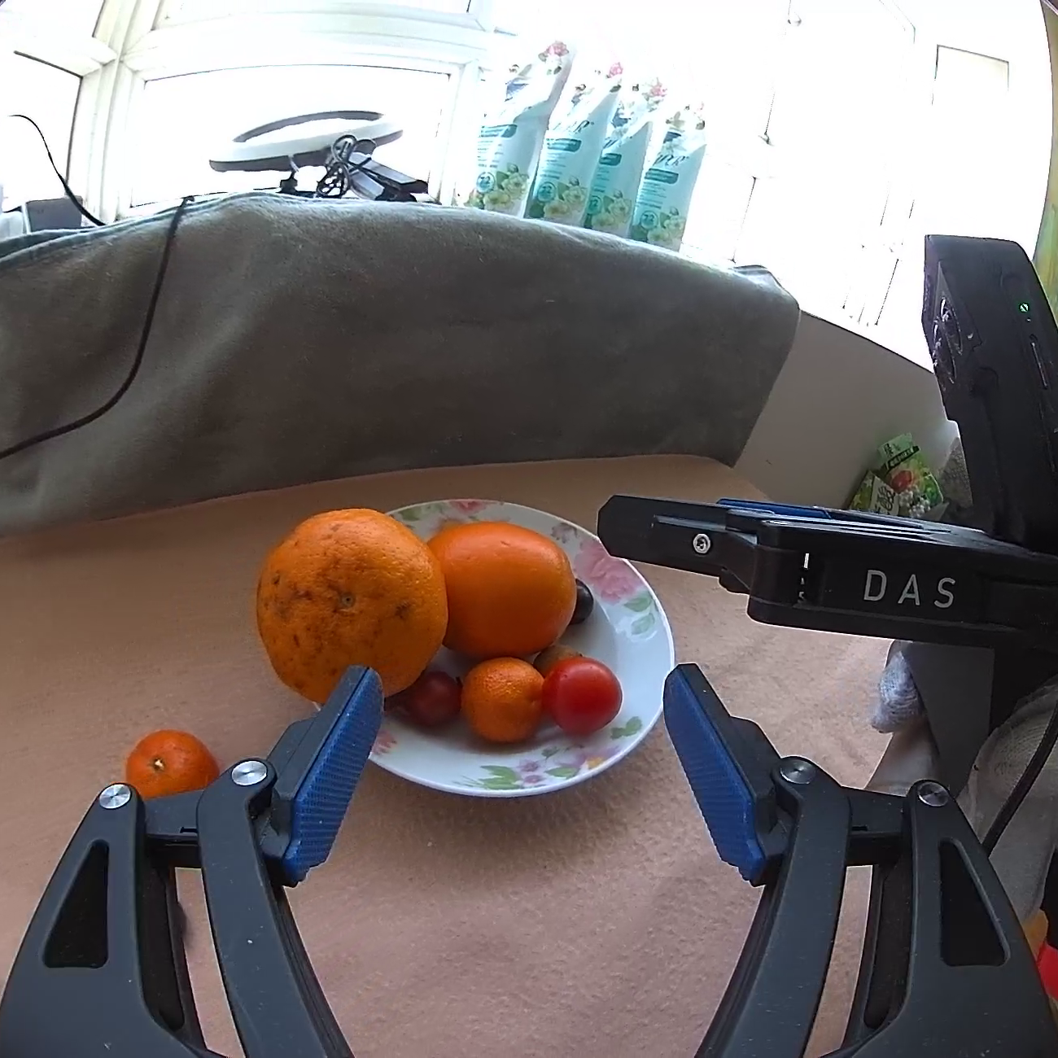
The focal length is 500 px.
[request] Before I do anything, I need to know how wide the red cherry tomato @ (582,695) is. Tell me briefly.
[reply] Something like 1.2 inches.
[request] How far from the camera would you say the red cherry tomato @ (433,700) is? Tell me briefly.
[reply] Somewhere near 7.8 inches.
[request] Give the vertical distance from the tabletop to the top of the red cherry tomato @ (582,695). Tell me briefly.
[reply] Its top is 1.7 inches up.
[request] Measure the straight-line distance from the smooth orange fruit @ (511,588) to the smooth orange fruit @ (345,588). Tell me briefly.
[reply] It comes to 2.9 inches.
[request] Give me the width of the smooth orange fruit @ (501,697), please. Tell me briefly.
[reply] About 1.3 inches.
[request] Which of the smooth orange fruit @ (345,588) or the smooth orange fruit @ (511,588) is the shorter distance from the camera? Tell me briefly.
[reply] The smooth orange fruit @ (345,588) is closer.
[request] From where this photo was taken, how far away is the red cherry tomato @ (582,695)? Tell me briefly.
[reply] Maybe 7.4 inches.
